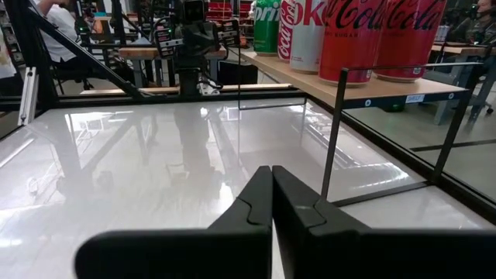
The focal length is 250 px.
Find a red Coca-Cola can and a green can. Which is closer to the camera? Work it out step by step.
Red Coca-Cola can: pixel (355, 15), depth ≈ 27.4 cm
Green can: pixel (267, 14), depth ≈ 52.2 cm
Compare the depths: 27.4 < 52.2
Closer: red Coca-Cola can
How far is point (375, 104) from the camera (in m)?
0.284
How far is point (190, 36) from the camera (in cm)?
51.2
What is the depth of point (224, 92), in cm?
78.0
